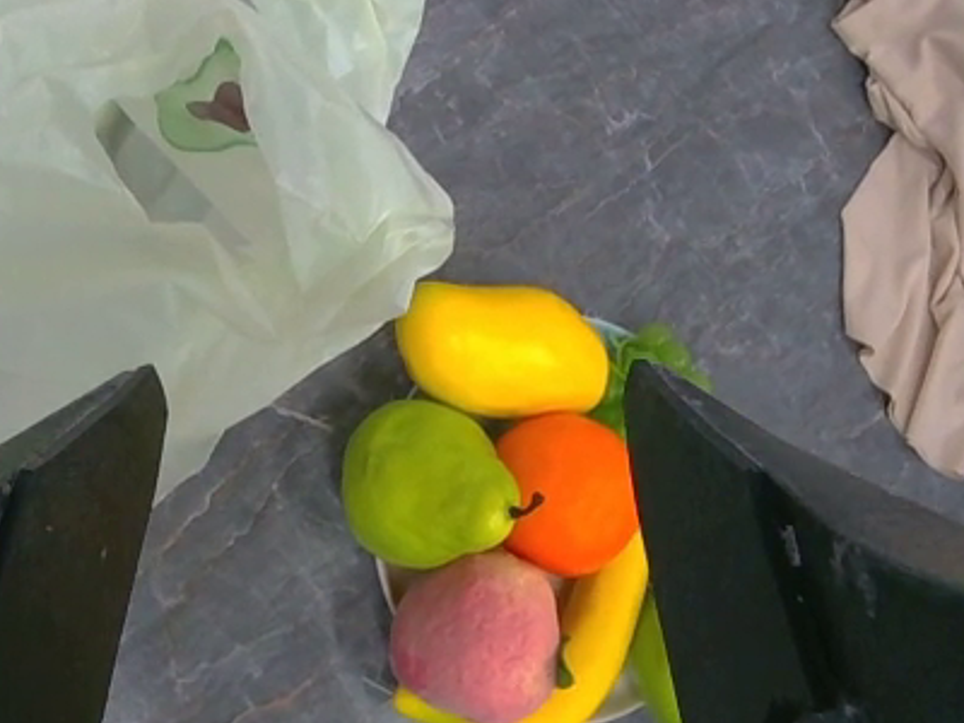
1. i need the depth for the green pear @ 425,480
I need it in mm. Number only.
406
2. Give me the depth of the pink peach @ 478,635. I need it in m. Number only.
0.402
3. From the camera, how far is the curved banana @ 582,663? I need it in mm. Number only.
436
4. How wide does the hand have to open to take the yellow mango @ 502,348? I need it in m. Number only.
0.062
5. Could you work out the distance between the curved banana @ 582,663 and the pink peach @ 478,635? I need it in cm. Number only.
6.7
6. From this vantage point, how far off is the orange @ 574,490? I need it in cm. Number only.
42.6
